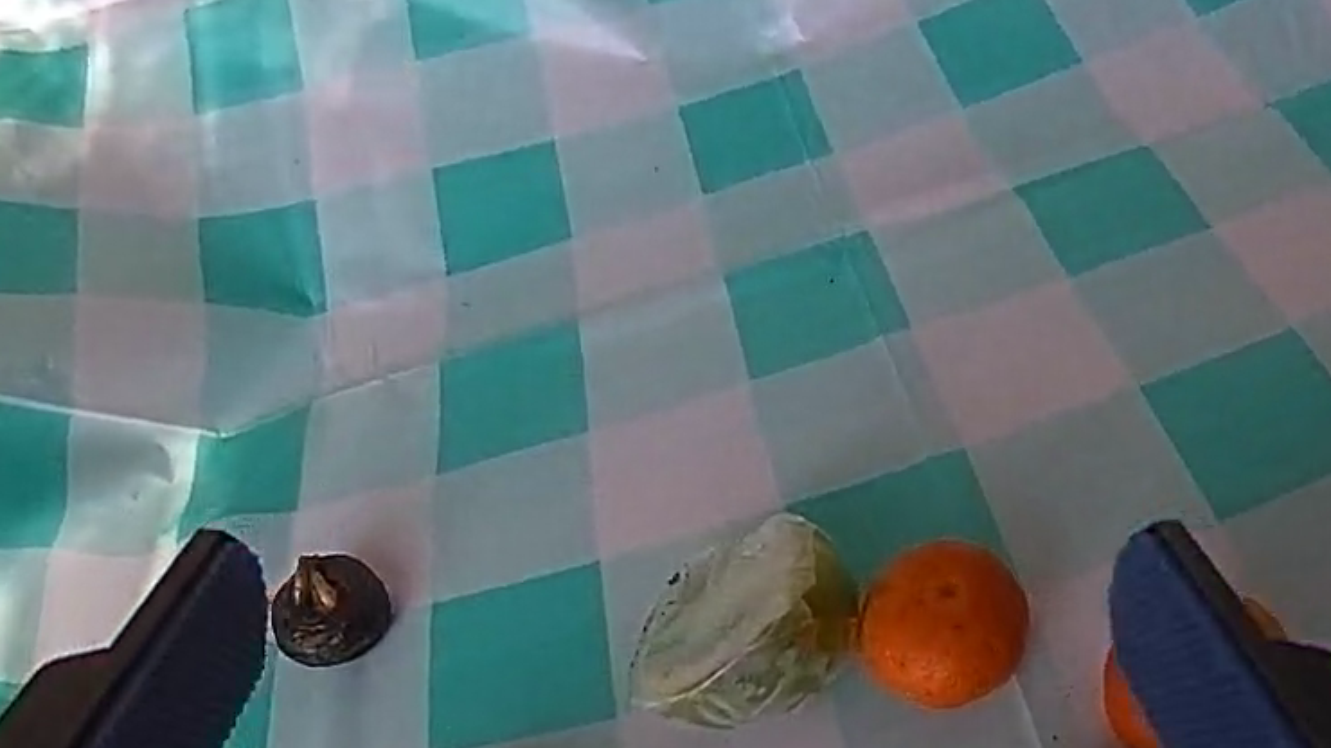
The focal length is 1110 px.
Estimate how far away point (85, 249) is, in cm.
42.7
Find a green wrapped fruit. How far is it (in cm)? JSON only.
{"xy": [747, 624], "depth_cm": 24.4}
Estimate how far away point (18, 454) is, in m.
0.351
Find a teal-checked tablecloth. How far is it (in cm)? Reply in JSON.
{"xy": [878, 229], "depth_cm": 40.7}
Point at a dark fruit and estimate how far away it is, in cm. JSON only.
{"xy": [330, 615], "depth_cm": 30.7}
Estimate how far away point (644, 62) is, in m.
0.506
